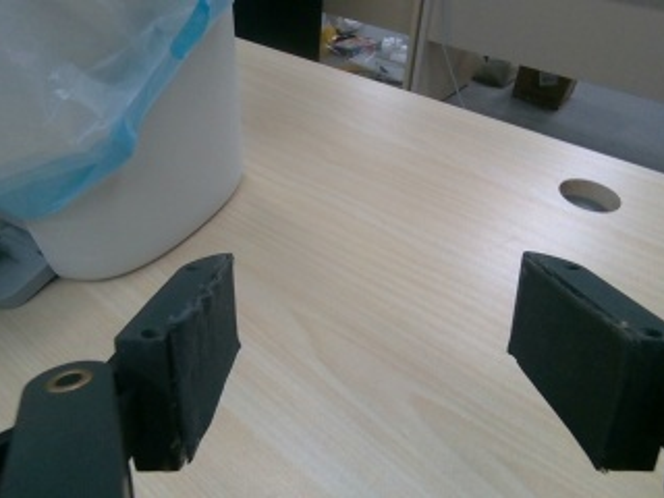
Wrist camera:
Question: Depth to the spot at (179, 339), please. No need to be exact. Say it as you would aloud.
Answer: seven centimetres

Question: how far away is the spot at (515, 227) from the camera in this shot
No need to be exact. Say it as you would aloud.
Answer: thirty-four centimetres

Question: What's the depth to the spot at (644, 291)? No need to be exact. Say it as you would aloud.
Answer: thirty centimetres

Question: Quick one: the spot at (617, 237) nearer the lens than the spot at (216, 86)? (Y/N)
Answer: N

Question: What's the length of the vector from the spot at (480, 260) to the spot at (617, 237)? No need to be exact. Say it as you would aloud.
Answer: twelve centimetres

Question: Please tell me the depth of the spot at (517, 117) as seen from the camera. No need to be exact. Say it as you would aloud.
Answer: one hundred eighty-eight centimetres

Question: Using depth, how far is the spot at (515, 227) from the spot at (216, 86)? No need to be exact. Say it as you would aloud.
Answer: twenty-four centimetres

